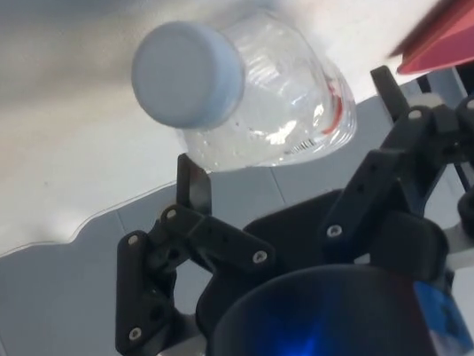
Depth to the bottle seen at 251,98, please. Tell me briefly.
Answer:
I'd estimate 0.192 metres.
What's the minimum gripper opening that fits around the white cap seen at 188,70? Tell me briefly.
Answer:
Roughly 0.036 metres.
